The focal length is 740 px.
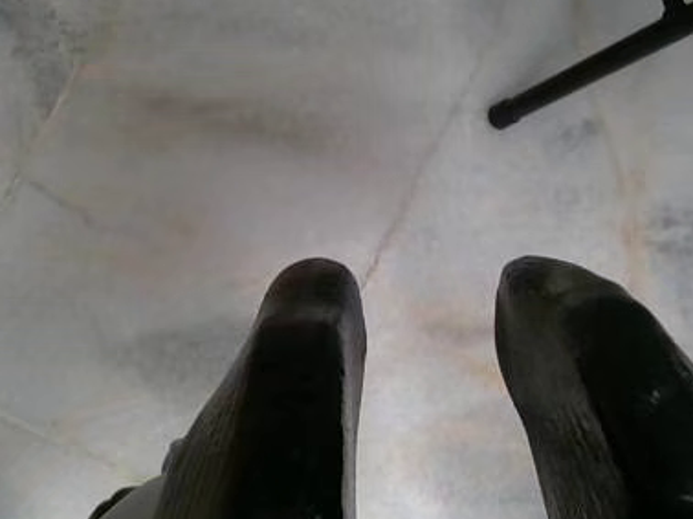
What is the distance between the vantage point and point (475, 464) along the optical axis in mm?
672

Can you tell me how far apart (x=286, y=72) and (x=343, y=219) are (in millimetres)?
147

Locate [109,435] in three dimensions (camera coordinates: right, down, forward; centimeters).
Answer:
(-20.8, 15.4, 65.6)

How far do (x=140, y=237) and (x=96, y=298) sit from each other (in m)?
0.066

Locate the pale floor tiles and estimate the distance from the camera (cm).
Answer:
(132, 129), 67.4 cm

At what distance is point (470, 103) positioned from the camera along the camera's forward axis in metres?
0.691

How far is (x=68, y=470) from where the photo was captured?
65.2 centimetres

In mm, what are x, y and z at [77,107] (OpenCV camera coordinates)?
(-245, -139, 673)

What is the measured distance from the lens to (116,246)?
667mm

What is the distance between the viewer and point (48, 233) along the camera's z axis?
665 mm

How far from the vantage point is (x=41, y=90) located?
673 mm

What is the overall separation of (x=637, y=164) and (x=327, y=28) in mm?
320

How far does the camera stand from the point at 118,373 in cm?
66.0

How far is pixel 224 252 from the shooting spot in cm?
67.2

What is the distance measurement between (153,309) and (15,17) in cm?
29.9
